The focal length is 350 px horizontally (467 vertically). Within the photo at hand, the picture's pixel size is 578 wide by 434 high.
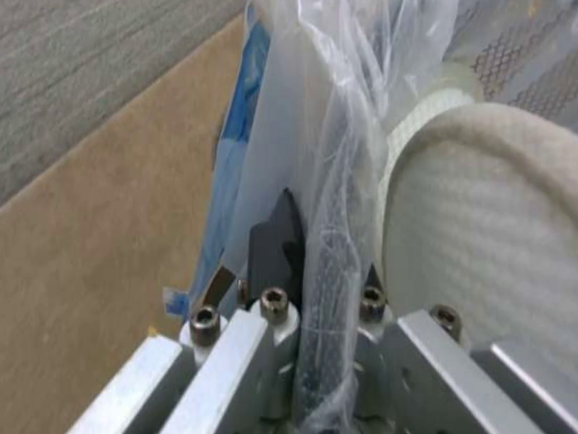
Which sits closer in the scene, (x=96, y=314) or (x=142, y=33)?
(x=96, y=314)

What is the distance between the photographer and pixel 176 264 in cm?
53.7

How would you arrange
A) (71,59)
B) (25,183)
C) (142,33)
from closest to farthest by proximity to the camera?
(25,183) → (71,59) → (142,33)

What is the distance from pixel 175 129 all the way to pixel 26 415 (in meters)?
0.406

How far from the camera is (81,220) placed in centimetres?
49.7

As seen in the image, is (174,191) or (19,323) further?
(174,191)

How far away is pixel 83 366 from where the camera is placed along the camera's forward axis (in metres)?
0.426

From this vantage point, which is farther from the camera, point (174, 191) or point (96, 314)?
point (174, 191)

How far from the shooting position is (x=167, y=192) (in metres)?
0.580

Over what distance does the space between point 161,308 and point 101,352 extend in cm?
9.0

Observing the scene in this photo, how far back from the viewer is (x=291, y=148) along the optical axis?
0.424 ft

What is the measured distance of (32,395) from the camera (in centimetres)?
39.0

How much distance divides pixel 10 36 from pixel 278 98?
2.215ft

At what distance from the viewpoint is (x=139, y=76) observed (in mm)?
655

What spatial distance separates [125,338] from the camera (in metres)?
0.461

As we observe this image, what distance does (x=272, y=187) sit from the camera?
139mm

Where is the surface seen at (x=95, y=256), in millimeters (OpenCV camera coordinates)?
(-281, 43, 486)

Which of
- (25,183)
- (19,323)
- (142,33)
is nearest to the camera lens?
(19,323)

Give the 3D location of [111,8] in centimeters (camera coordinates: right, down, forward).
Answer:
(-36.6, -32.4, 69.4)

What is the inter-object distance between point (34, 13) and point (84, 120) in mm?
201

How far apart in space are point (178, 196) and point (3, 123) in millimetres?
274

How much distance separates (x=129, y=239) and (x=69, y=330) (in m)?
0.127

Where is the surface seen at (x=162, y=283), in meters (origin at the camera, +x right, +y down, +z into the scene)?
(-0.192, 0.075, 0.513)
